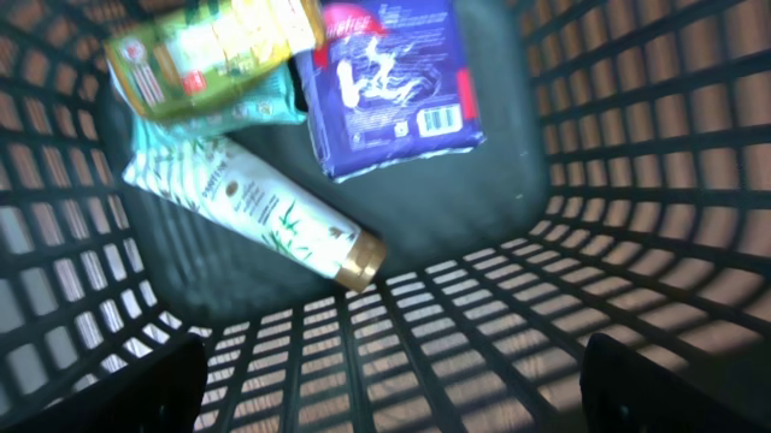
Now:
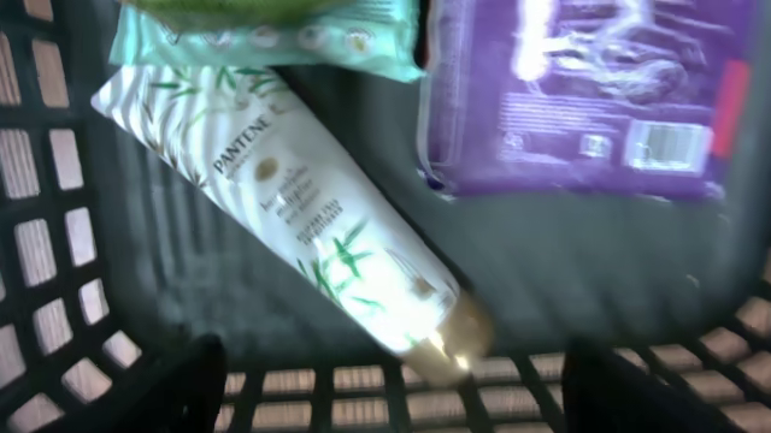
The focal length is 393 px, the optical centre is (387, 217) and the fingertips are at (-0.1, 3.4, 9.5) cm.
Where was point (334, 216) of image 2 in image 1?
[275, 204]
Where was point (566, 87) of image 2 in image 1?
[373, 105]
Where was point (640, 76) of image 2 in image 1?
[407, 90]
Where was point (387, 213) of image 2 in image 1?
[306, 196]
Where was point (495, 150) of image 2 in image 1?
[350, 146]
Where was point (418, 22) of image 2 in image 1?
[295, 90]
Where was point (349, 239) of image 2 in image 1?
[287, 215]
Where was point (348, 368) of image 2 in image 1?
[313, 302]
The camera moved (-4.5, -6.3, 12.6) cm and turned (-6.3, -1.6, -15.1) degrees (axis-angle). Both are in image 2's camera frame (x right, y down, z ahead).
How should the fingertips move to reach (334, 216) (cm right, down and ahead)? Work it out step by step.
Same point in image 1: (275, 204)
Lens distortion: small
Without the rotation = (275, 204) rotated by (6.3, 1.6, 15.1) degrees = (298, 134)
Disparity in y = 134 - 216 = -82 px
Pixels from centre = 134 - 217 = -83 px
Depth = (focal length * move down - pixels from centre * move ahead) / disparity = (393 * (-6.3) - (-83) * 12.6) / (-82) = (-2475.9 - (-1045.8)) / (-82) = -1430.1 / (-82) = 17.4 cm
Right of the camera = (x - centre x) * depth / focal length = (334 - 387) * 17.4 / 393 = -2.3 cm
Down from the camera = (y - centre y) * depth / focal length = (216 - 217) * 17.4 / 393 = 0.0 cm
From the fingertips = (right, down, depth) - fingertips = (-2.3, 0.0, 17.4) - (-0.1, 3.4, 9.5) = (-2.2, -3.4, 7.9) cm
Between the fingers? no
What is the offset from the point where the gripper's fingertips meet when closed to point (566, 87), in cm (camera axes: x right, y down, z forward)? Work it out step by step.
Same point in image 1: (373, 105)
Lens distortion: small
Without the rotation = (373, 105) rotated by (6.3, 1.6, 15.1) degrees = (420, 59)
Disparity in x = 420 - 566 = -146 px
Pixels from centre = 420 - 387 = 33 px
Depth = (focal length * move right - pixels from centre * move ahead) / disparity = (393 * (-4.5) - 33 * 12.6) / (-146) = (-1768.5 - 415.8) / (-146) = -2184.3 / (-146) = 15.0 cm
Right of the camera = (x - centre x) * depth / focal length = (566 - 387) * 15.0 / 393 = 6.8 cm
Down from the camera = (y - centre y) * depth / focal length = (87 - 217) * 15.0 / 393 = -5.0 cm
From the fingertips = (right, down, depth) - fingertips = (6.8, -5.0, 15.0) - (-0.1, 3.4, 9.5) = (6.9, -8.4, 5.5) cm
Between the fingers? no
